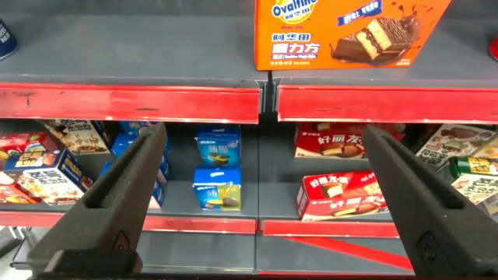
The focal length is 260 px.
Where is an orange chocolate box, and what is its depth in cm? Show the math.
Pixel: (351, 31)
Endpoints: (254, 35), (429, 35)
Apparent span = 429 - 254 = 175 px
Actual span: about 17.5 cm
Depth = focal length * actual span / apparent span = 260 * 17.5 / 175 = 26.0 cm
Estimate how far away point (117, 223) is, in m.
0.076
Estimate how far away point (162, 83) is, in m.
0.278
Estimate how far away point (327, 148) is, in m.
0.671
